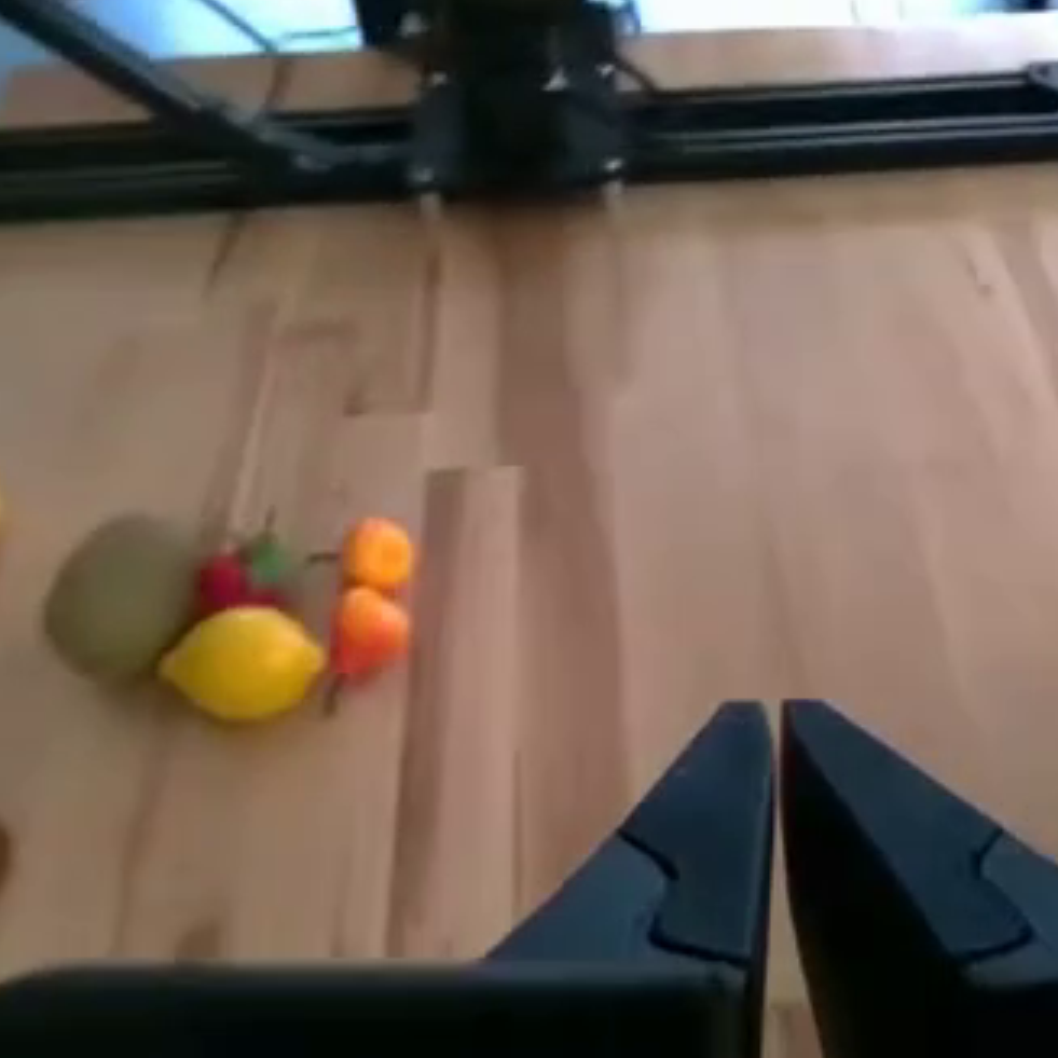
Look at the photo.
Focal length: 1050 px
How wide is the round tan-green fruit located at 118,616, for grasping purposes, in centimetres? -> About 5.1 centimetres across.
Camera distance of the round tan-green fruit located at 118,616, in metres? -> That's 0.395 metres.
